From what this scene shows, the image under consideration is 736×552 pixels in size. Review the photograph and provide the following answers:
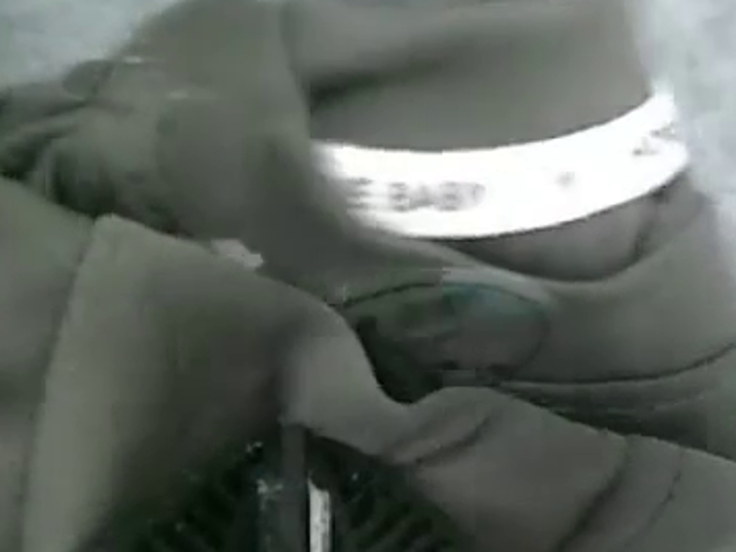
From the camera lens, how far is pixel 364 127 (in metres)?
0.124

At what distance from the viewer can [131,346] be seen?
0.380 feet

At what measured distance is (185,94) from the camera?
0.389ft

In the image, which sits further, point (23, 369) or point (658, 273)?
point (658, 273)

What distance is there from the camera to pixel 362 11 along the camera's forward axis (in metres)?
0.124

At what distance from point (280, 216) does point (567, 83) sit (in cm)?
4.4

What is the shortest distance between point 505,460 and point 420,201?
3.7 cm

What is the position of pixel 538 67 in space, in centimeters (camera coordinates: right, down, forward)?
(2.3, -2.8, 12.8)

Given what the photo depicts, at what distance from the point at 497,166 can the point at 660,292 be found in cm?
3.0

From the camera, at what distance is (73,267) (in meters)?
0.114

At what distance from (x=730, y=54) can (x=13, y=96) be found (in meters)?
0.111

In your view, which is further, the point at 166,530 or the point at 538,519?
the point at 538,519

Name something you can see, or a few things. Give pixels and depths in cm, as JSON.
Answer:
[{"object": "dark olive shirt", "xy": [468, 408], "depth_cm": 12.6}]

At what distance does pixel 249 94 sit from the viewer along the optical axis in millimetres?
119

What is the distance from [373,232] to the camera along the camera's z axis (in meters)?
0.123

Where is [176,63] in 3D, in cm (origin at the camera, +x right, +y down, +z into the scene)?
(-2.4, -2.7, 12.0)

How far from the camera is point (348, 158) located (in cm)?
12.3
